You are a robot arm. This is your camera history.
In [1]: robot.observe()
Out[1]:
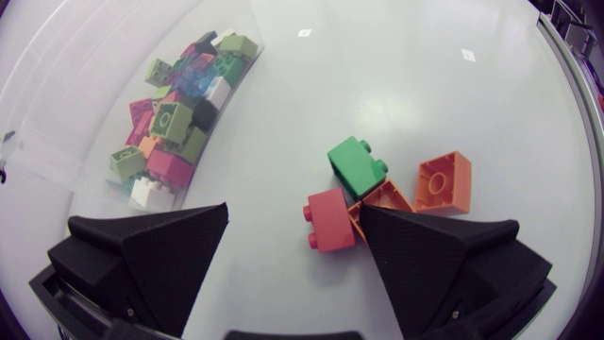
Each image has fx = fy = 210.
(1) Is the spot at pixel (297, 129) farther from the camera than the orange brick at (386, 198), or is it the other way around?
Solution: spot at pixel (297, 129)
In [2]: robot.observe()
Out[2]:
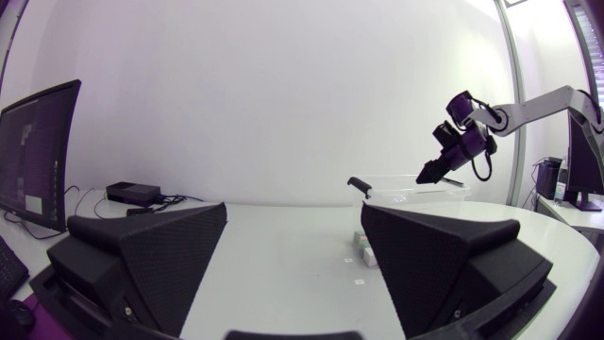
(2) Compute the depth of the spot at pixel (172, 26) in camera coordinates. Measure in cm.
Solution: 71.7
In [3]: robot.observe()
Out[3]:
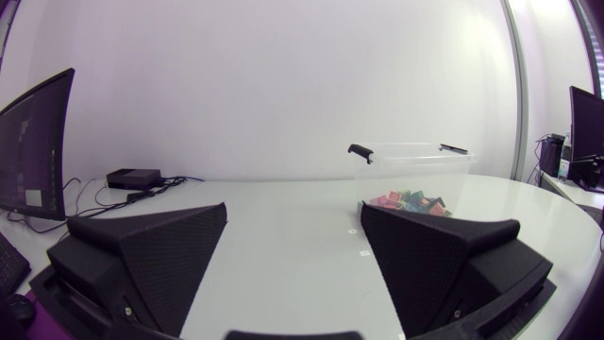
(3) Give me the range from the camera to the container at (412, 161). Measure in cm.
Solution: 33.8
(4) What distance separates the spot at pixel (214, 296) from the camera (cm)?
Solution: 24.9
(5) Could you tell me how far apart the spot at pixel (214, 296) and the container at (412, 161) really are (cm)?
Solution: 39.0
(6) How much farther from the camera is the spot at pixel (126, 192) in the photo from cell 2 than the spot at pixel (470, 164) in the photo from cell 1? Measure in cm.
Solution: 54.3
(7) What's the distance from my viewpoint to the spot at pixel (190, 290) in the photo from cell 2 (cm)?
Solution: 6.4
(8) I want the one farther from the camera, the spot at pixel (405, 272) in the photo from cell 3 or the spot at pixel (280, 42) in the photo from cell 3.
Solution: spot at pixel (280, 42) in the photo from cell 3
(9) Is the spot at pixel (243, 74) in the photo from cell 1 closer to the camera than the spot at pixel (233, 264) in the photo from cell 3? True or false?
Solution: True
